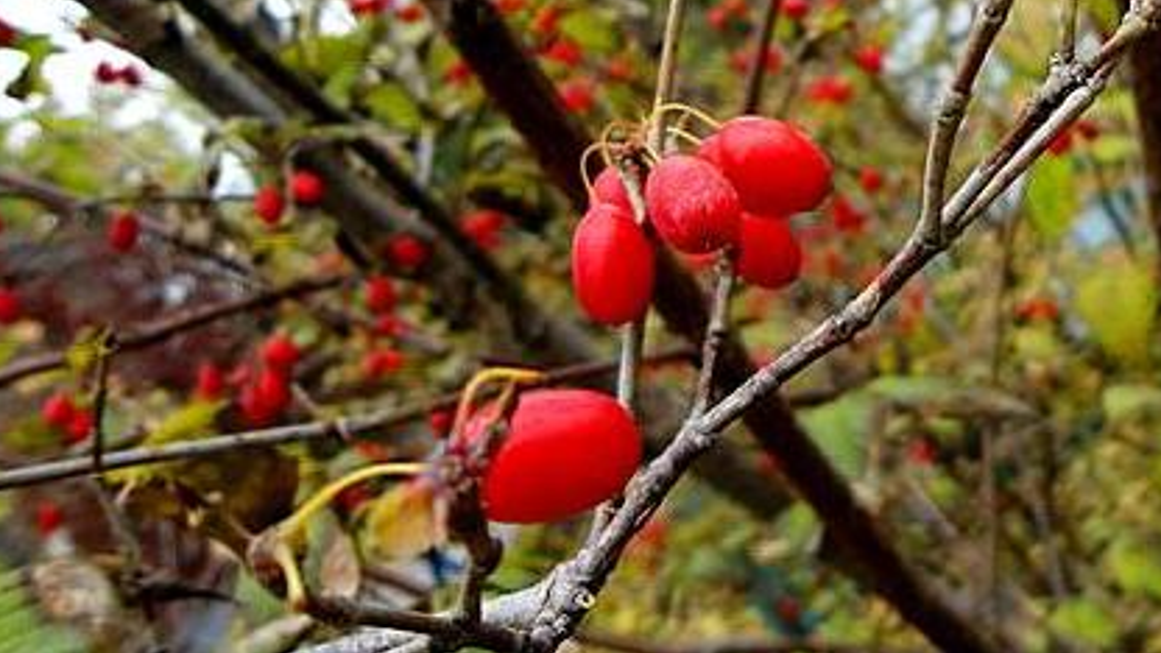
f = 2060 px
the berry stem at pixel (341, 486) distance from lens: 183 mm.
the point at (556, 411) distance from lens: 202 mm.
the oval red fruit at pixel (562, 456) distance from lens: 200 mm.
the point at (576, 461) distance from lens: 201 mm.
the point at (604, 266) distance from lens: 224 mm.
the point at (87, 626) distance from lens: 254 mm.
